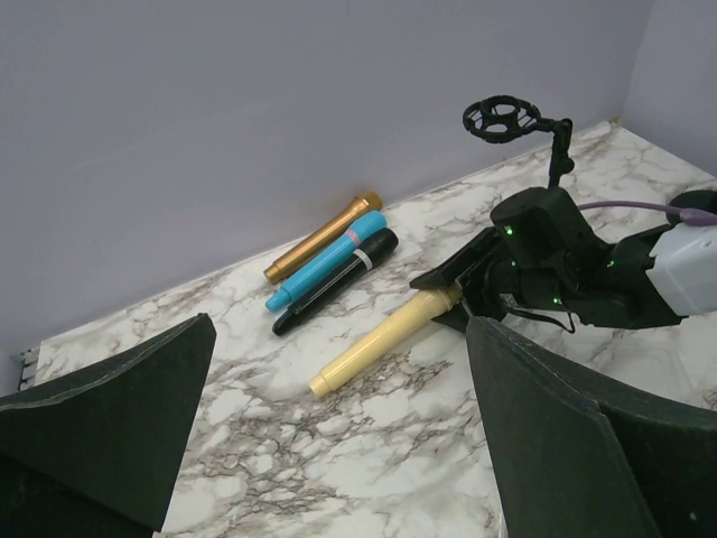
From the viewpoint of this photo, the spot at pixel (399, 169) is 29.7 inches away.
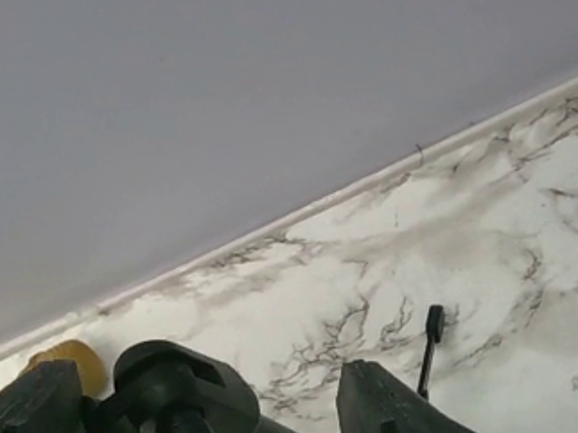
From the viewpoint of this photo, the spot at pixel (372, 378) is 5.0 inches away.
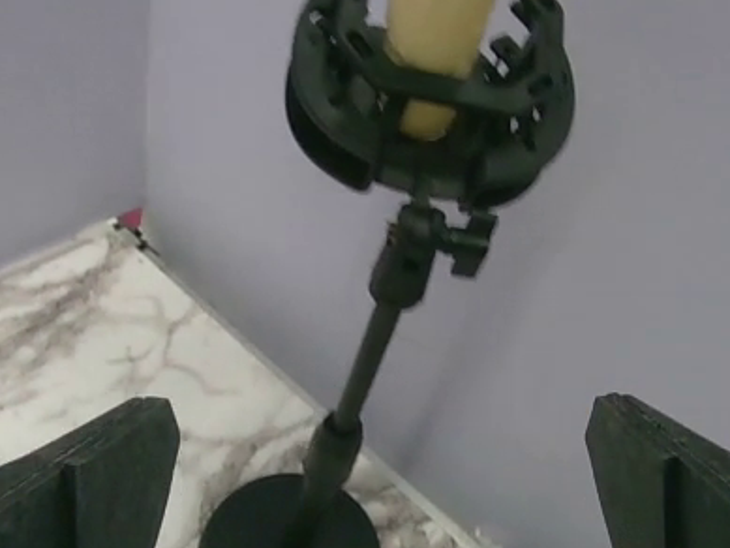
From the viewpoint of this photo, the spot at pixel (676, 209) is 13.3 inches away.
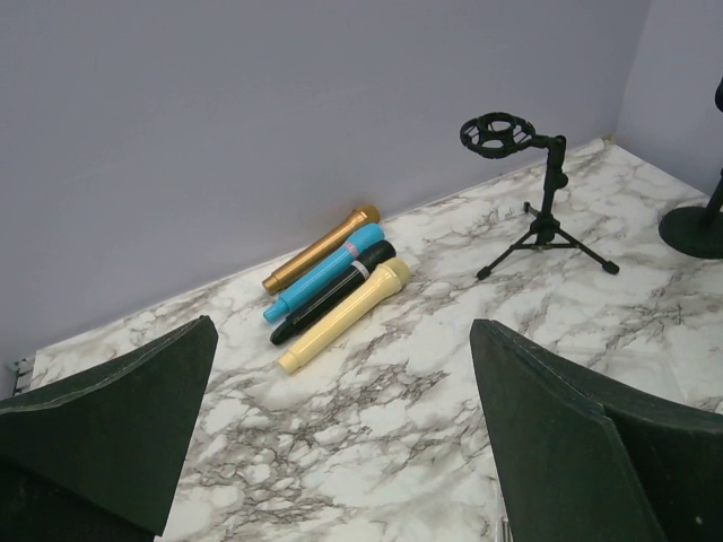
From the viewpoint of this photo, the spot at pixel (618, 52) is 30.9 inches away.
